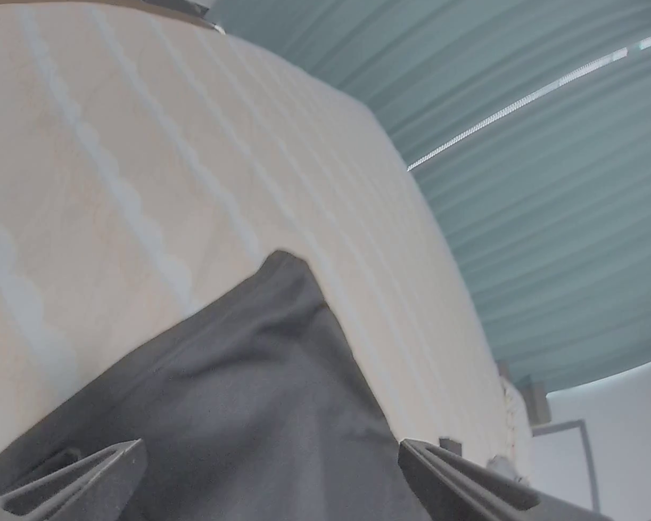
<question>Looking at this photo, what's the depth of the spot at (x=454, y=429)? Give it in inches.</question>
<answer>Looks like 17.4 inches.</answer>
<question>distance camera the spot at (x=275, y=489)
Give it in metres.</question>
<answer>The camera is 0.130 metres from the spot at (x=275, y=489).</answer>
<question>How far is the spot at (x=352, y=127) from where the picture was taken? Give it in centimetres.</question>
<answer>About 70.6 centimetres from the camera.</answer>
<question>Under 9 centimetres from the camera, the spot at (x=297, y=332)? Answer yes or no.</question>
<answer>No</answer>
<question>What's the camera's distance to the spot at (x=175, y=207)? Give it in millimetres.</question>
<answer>The depth is 170 millimetres.</answer>
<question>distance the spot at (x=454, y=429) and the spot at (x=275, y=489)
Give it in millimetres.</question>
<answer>Best guess: 449 millimetres.</answer>
